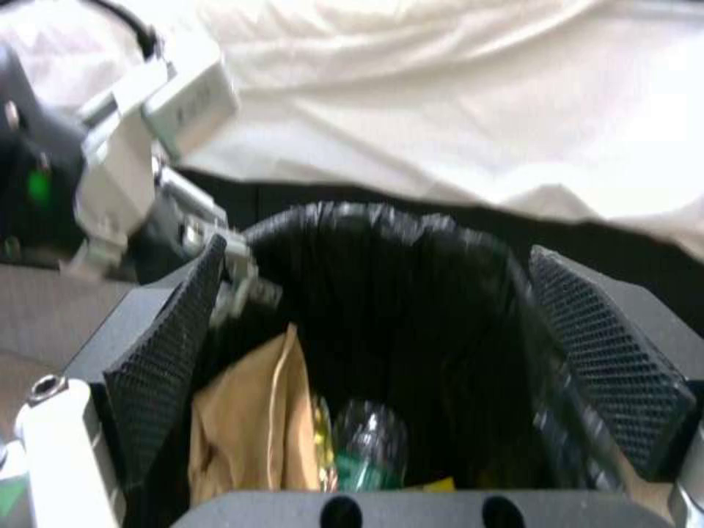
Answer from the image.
**Which of the spot at pixel <557, 154> and the spot at pixel <89, 126> is at the greater distance from the camera?**
The spot at pixel <557, 154>.

**Where along the depth axis is the spot at pixel <669, 114>, counting from the camera? Write numbers in words.**
Sixteen inches.

**Estimate the camera's range to the spot at pixel <157, 204>. Write numbers in words.**
Six inches.

